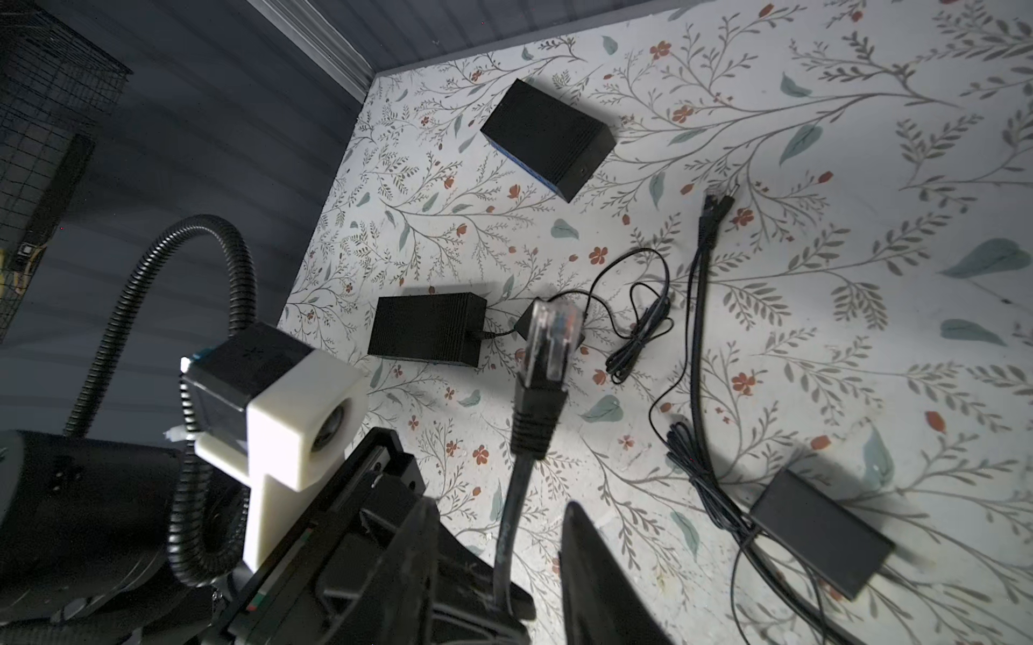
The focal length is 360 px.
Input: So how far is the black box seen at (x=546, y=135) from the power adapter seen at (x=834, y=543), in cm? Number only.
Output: 34.5
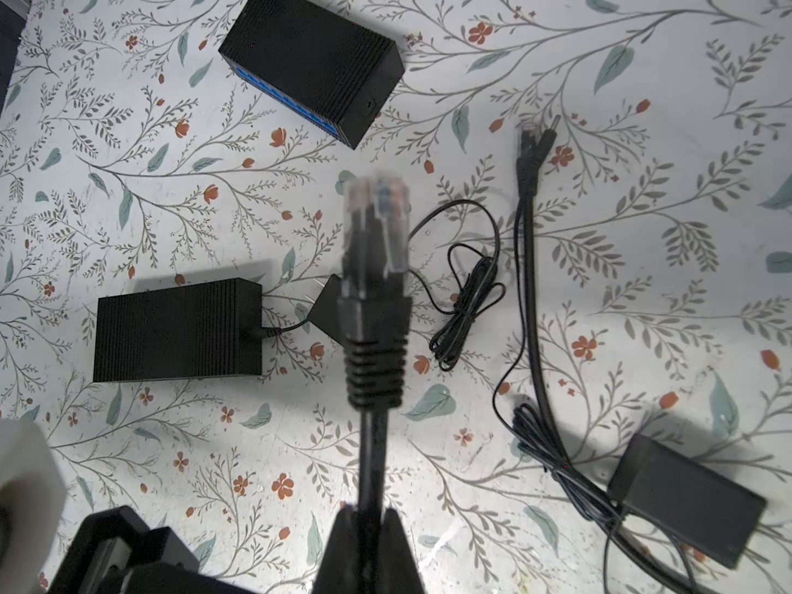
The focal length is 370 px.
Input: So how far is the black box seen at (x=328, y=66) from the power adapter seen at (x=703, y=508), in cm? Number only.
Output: 32.7
